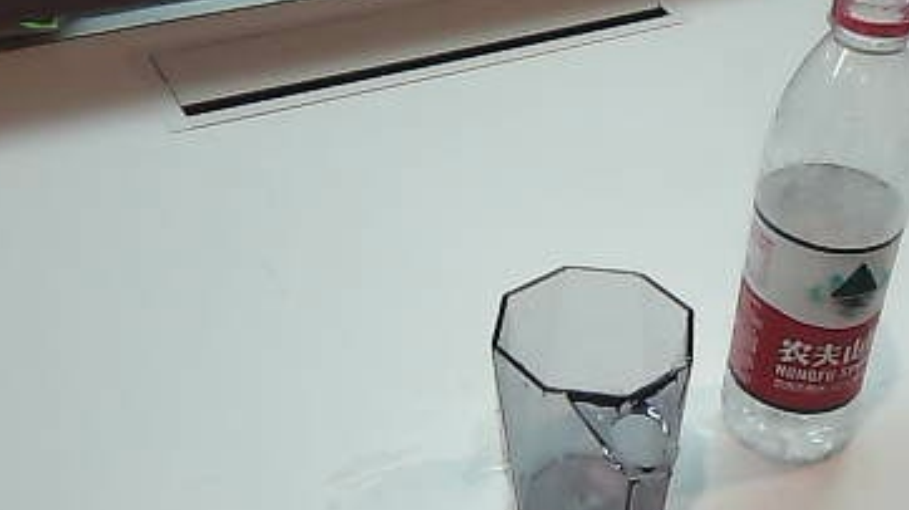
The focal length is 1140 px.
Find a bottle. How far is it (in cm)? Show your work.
Location: (839, 164)
Edges: (754, 197), (905, 224)
Apparent span = sqrt((905 - 754)^2 + (224 - 197)^2) = 153 px
Actual span ≈ 6.2 cm
Distance = focal length * actual span / apparent span = 1140 * 6.2 / 153 = 46.2 cm
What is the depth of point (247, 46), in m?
0.821
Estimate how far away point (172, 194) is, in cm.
67.4
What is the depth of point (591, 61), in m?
0.835
